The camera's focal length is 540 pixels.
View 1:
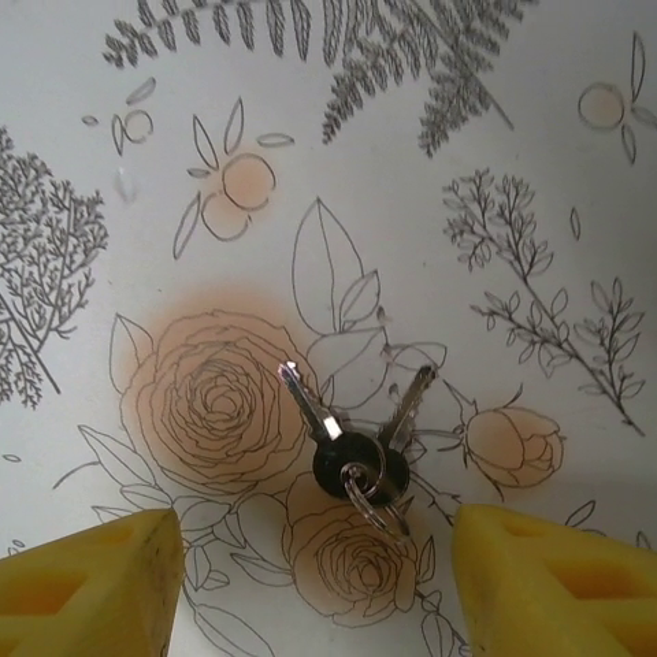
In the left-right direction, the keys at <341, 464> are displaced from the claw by 0.5cm to the right.
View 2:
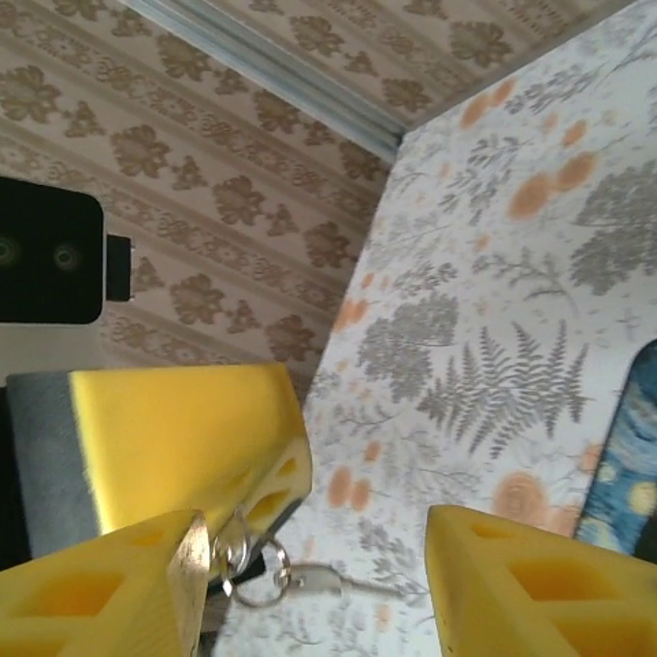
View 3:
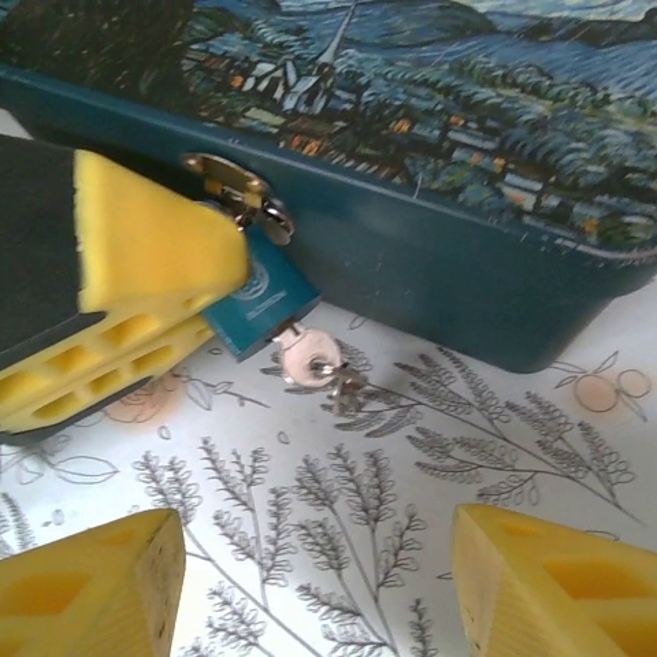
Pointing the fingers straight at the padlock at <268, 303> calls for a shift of 1.0cm to the left and 2.6cm up.
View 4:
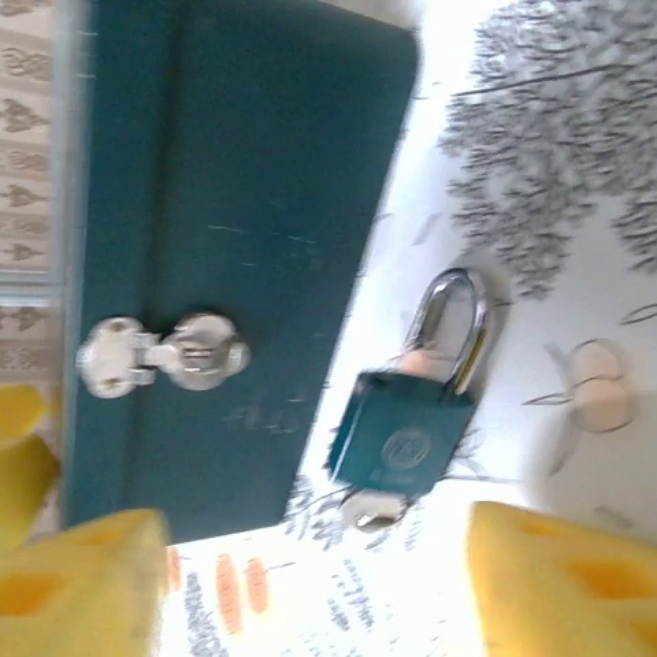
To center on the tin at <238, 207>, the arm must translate left.
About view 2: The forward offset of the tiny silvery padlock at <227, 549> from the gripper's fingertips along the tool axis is 1.4cm.
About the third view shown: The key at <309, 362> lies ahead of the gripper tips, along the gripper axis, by 4.1cm.
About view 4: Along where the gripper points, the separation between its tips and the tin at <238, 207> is 5.4cm.
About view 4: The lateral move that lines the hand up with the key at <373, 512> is 1.6cm to the right.
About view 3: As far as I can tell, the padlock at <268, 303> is 12.1cm from the camera.
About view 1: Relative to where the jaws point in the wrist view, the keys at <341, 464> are 0.4cm up.
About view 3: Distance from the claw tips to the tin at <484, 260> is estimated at 6.0cm.
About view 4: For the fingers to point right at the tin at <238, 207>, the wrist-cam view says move up.
